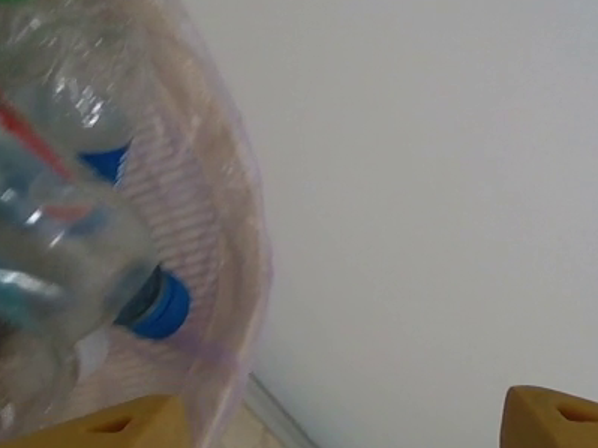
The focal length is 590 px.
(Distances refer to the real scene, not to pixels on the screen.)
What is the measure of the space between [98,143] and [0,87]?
0.130 feet

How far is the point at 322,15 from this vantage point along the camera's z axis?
0.51 meters

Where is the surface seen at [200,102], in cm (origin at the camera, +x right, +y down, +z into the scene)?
(-4.5, -5.6, 27.1)

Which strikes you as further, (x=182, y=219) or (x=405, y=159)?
(x=405, y=159)

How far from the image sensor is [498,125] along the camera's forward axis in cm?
54.7

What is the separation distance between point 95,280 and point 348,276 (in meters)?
0.52

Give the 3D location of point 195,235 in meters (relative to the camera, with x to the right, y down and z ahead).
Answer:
(-0.049, 0.005, 0.281)

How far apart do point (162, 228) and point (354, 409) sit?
0.68 m

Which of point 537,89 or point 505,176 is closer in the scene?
point 537,89

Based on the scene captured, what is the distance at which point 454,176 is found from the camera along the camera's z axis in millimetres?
592

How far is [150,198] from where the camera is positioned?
0.972 feet

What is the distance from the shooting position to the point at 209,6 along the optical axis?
0.53 metres

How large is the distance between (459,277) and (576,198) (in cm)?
16.4

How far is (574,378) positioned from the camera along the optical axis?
30.09 inches

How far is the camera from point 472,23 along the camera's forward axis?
49.0 centimetres

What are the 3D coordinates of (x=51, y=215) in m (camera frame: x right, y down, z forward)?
(-0.078, -0.003, 0.189)

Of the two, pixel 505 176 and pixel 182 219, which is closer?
pixel 182 219

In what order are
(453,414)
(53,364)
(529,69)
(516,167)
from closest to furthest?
(53,364)
(529,69)
(516,167)
(453,414)

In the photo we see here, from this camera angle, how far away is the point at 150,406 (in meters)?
0.09

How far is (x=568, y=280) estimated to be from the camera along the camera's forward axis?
65.8cm

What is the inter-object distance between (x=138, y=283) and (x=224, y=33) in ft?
1.22

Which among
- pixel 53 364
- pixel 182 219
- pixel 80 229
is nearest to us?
pixel 80 229

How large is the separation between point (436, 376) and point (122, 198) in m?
0.68
